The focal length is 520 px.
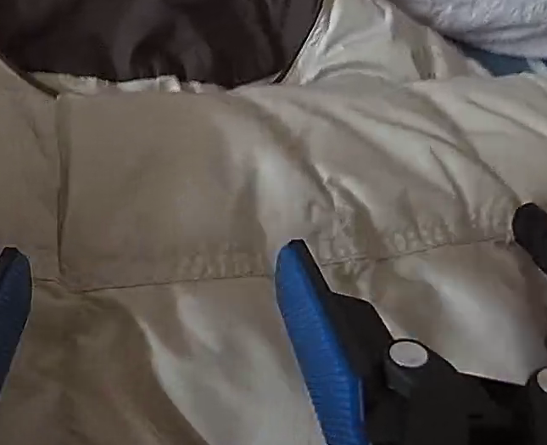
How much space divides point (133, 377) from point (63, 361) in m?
0.020

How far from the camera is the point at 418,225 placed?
0.196 metres

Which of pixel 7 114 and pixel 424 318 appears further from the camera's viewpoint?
pixel 424 318

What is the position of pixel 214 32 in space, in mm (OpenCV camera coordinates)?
(-27, -91, 239)

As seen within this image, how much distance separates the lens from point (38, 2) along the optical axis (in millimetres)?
199

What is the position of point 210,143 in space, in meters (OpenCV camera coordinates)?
(-0.022, -0.028, 0.179)

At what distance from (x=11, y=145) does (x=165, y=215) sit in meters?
0.052

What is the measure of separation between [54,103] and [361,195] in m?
0.117

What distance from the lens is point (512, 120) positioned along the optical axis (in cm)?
25.2

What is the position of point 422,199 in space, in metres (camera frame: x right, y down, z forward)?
(0.060, -0.007, 0.204)

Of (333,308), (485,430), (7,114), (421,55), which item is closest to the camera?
(485,430)

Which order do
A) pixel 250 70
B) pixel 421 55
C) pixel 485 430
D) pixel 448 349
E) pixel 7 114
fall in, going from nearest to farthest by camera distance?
pixel 485 430, pixel 7 114, pixel 448 349, pixel 250 70, pixel 421 55

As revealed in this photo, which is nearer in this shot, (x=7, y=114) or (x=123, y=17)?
(x=7, y=114)

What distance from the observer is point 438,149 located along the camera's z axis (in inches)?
8.78

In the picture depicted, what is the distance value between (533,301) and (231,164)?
136mm

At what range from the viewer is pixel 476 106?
9.91 inches

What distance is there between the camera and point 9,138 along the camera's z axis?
0.446 feet

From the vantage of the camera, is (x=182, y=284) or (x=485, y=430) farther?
(x=182, y=284)

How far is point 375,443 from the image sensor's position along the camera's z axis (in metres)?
0.073

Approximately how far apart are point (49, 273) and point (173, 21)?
142 millimetres

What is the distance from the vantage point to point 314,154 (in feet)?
0.650

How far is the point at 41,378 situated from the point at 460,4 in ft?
1.113

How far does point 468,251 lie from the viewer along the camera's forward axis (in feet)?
0.648
